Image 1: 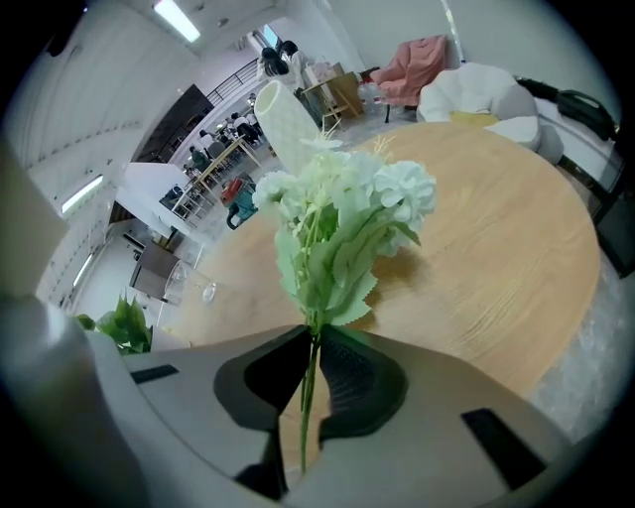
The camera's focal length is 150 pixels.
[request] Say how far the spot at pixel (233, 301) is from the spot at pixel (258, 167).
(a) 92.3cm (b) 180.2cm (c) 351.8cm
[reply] c
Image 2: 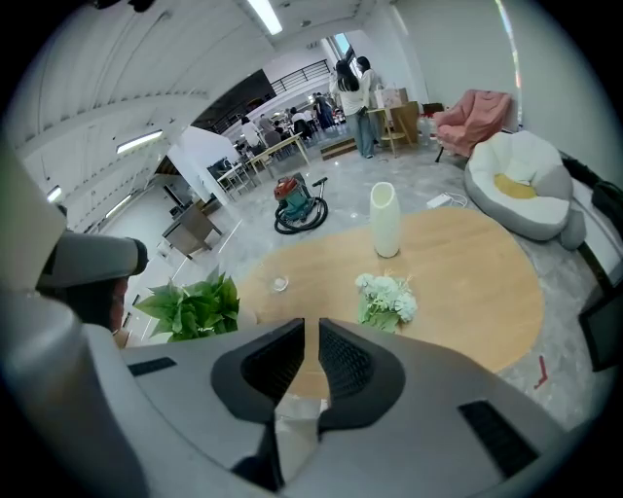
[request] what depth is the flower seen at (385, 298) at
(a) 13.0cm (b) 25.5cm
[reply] b
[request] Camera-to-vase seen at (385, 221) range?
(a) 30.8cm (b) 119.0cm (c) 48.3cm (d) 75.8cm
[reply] a
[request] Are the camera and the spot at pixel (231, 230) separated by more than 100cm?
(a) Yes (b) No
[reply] a
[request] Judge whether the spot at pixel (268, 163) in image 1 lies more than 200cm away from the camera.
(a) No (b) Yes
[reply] b
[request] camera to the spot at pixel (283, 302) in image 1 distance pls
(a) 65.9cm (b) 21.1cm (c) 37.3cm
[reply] b
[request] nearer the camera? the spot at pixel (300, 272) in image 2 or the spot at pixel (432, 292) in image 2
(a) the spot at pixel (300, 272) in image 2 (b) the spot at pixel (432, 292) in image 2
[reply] b
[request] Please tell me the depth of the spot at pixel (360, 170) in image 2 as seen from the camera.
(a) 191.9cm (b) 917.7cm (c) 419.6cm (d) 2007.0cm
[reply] a
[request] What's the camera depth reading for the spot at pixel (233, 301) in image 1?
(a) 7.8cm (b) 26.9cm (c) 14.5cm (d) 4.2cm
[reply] b
